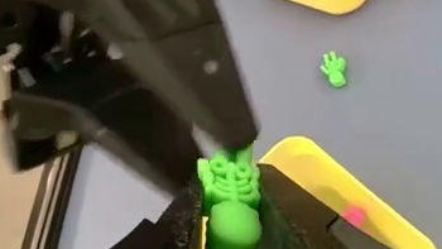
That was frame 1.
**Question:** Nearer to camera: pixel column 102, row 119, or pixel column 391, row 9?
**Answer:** pixel column 102, row 119

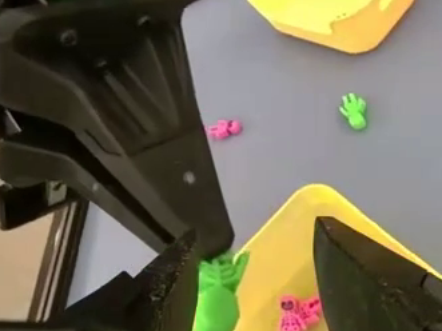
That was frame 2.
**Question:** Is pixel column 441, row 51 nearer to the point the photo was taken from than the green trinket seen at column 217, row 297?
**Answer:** no

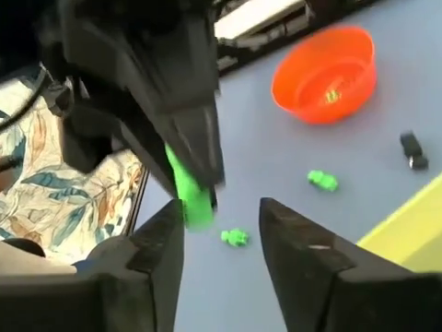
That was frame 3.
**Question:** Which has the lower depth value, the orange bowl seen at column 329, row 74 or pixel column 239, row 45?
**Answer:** the orange bowl seen at column 329, row 74

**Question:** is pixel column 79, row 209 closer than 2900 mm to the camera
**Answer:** yes

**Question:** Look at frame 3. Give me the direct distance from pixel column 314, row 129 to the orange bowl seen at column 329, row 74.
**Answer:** 79 mm

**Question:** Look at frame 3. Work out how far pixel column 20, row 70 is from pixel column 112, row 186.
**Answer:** 2289 mm

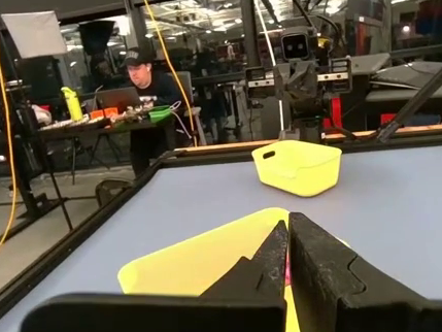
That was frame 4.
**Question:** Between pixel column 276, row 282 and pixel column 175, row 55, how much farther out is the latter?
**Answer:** 3532 mm

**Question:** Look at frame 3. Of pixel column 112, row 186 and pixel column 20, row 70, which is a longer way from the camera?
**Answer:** pixel column 112, row 186

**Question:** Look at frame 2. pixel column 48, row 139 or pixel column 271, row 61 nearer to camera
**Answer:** pixel column 48, row 139

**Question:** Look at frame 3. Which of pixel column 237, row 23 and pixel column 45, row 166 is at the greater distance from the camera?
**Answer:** pixel column 45, row 166

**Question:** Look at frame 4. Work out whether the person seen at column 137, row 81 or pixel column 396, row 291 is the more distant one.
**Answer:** the person seen at column 137, row 81

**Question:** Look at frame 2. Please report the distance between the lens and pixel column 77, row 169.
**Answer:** 139 mm

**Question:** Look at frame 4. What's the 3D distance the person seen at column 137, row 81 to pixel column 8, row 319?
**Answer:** 2363 mm

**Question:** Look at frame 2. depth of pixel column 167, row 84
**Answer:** 131 mm

